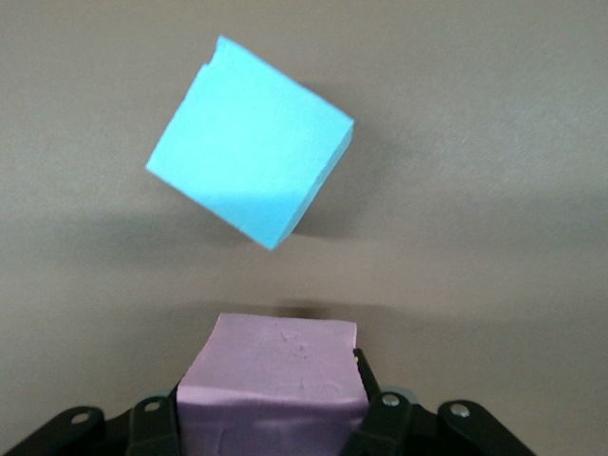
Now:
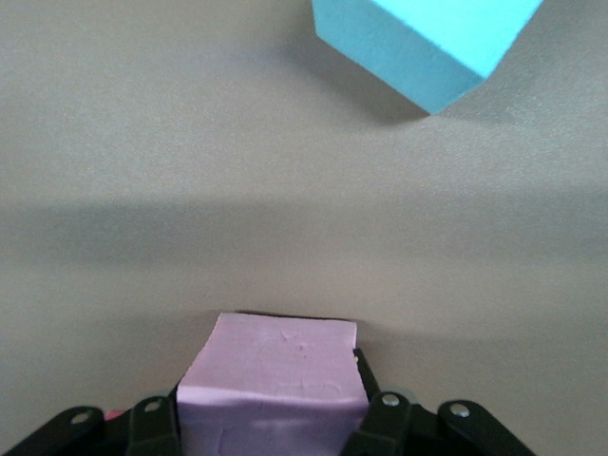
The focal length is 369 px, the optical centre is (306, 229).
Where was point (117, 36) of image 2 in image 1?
[47, 170]
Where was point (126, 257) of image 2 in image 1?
[59, 341]
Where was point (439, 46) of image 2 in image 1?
[237, 227]
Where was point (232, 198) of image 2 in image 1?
[139, 295]
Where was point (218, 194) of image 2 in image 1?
[129, 292]
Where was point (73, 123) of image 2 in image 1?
[14, 236]
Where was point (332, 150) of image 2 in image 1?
[215, 259]
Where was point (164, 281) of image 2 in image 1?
[89, 360]
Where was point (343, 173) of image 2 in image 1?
[224, 276]
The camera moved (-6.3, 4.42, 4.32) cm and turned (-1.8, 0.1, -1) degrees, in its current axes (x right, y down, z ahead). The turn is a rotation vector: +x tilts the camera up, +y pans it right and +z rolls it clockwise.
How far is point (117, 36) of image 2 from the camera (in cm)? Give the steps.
Match in image 1: (47, 170)
Lens distortion: small
Without the rotation = (47, 170) rotated by (1.8, -0.1, 1) degrees = (46, 153)
Parallax in y = 153 - 36 = 117 px
Pixels from centre = 153 - 229 = -76 px
Depth = (focal length * move down - pixels from centre * move ahead) / parallax = (369 * 4.42 - (-76) * 4.32) / 117 = (1630.98 - (-328.32)) / 117 = 1959.3 / 117 = 16.7 cm
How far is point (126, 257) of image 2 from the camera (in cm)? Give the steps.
Match in image 1: (59, 341)
Lens distortion: small
Without the rotation = (59, 341) rotated by (1.8, -0.1, 1) degrees = (58, 324)
Parallax in x = 58 - 126 = -68 px
Pixels from centre = 58 - 306 = -248 px
Depth = (focal length * move right - pixels from centre * move ahead) / parallax = (369 * (-6.3) - (-248) * 4.32) / (-68) = (-2324.7 - (-1071.36)) / (-68) = -1253.34 / (-68) = 18.4 cm
